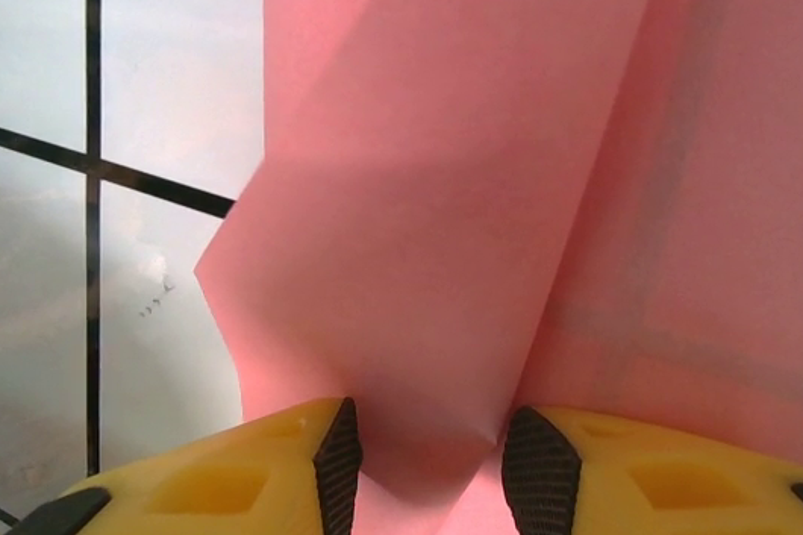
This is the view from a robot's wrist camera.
Aligning the TCP with the pink paper @ (594, 85) requires a shift to the right.
In the wrist camera frame, the gripper points at the pink paper @ (594, 85) by going up.
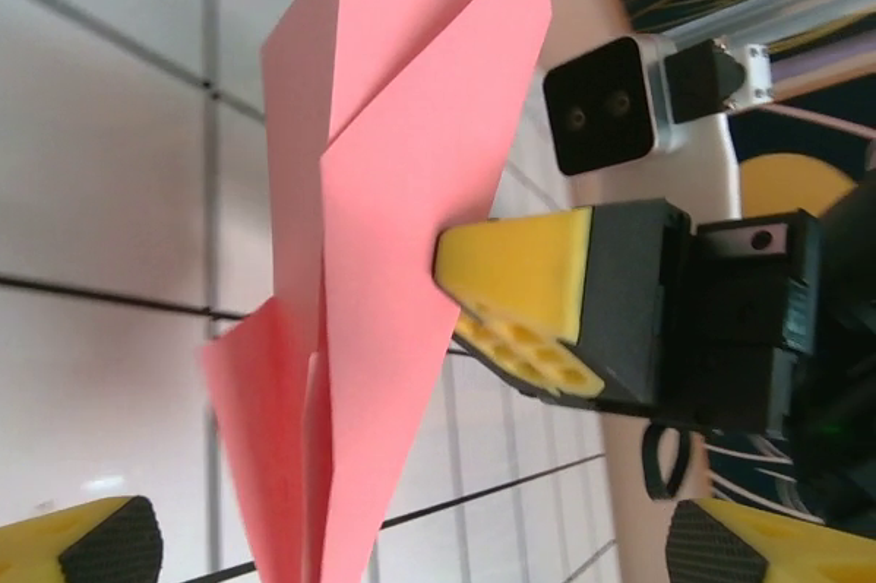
In the wrist camera frame, the gripper points at the salmon-pink paper plane @ (399, 63) by going up.
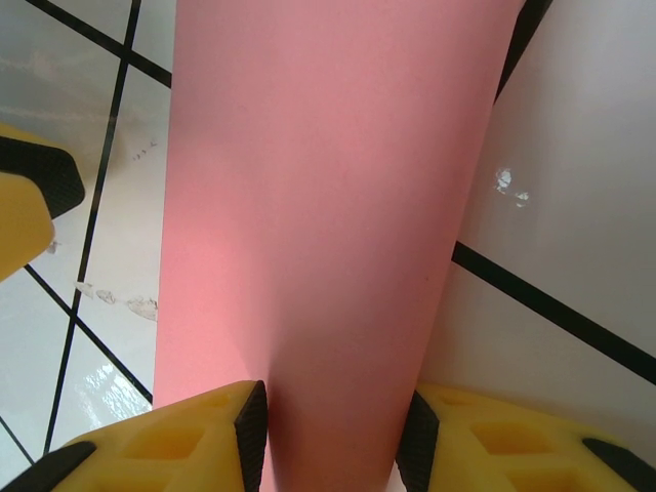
In the wrist camera frame, the gripper points at the creased salmon-pink paper @ (329, 118) by going up.
